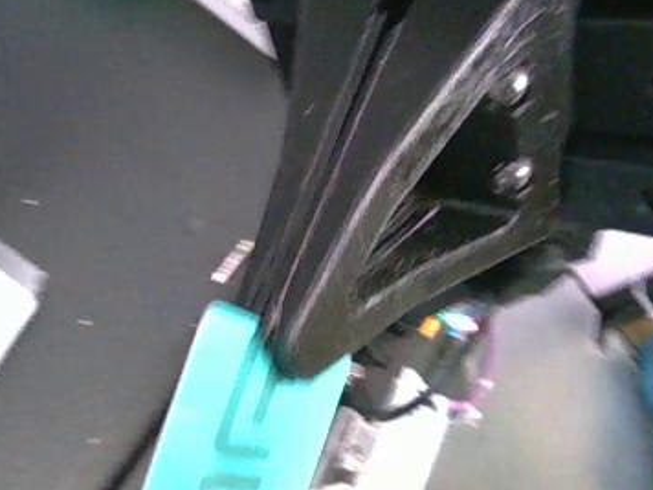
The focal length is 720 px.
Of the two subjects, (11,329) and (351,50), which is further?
(11,329)

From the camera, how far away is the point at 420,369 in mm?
474

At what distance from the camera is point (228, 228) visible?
407mm

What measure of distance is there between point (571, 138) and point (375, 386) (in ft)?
0.943

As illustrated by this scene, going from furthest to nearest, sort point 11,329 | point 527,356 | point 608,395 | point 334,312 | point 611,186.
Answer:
point 608,395
point 527,356
point 11,329
point 611,186
point 334,312

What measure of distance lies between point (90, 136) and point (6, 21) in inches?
2.76

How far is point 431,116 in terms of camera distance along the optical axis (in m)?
0.122

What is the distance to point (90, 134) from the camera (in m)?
0.359

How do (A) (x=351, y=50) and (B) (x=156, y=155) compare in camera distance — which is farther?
(B) (x=156, y=155)

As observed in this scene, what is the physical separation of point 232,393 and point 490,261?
0.221 ft

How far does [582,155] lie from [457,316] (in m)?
0.383

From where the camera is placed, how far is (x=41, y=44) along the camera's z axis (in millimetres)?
362

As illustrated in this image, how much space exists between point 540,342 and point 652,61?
530mm

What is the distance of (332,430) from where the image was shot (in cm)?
38.6

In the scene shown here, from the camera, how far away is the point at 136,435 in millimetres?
299

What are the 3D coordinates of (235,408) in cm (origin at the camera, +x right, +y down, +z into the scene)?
(-1.5, 2.6, 11.3)

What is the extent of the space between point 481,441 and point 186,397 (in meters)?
0.427

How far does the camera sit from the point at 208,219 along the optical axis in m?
0.396

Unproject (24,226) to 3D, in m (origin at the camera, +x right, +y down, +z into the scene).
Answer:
(-0.132, -0.009, 0.304)

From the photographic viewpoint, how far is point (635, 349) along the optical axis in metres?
0.808

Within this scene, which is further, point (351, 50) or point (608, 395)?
point (608, 395)

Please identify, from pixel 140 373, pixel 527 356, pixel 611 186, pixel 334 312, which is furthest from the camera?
pixel 527 356

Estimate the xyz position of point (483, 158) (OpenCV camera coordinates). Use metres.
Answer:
(0.030, -0.016, 0.149)
